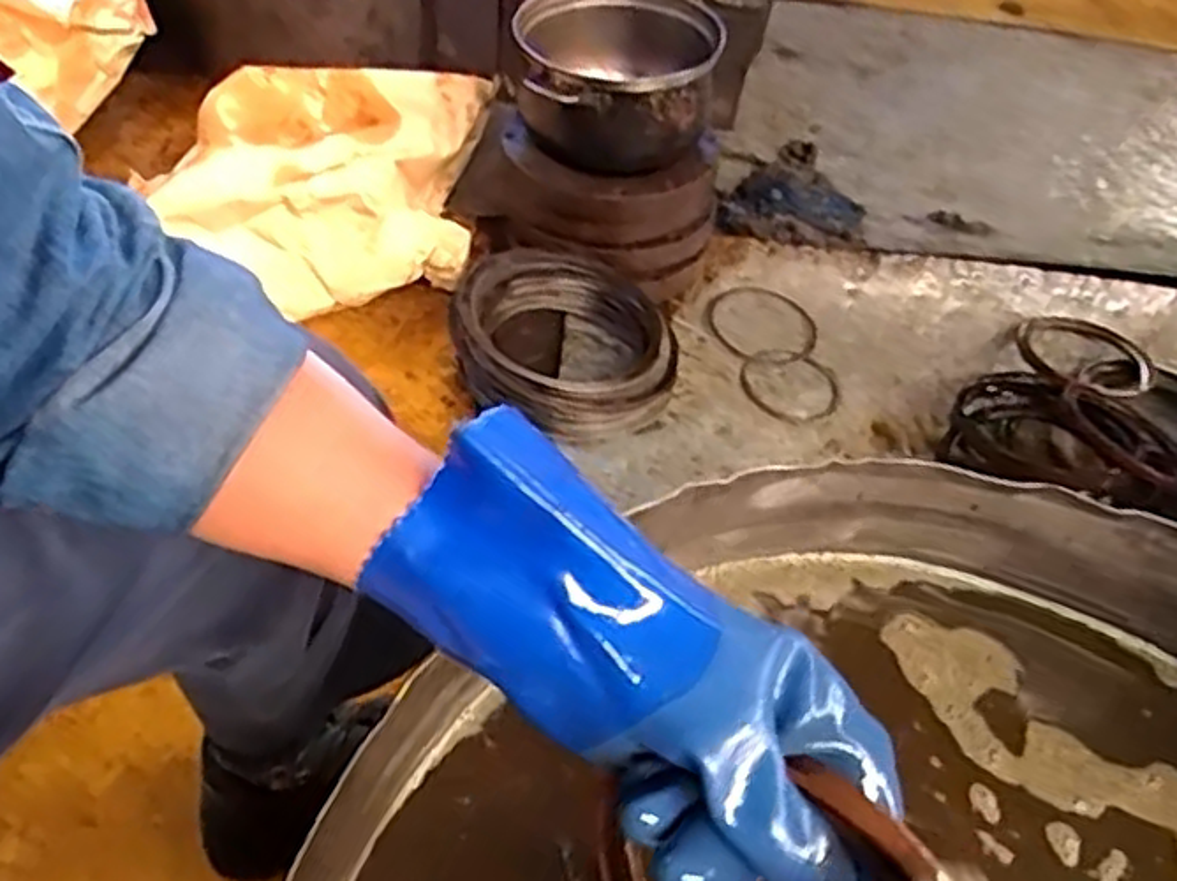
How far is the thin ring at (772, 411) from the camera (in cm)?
106.0
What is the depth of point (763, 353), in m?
1.104
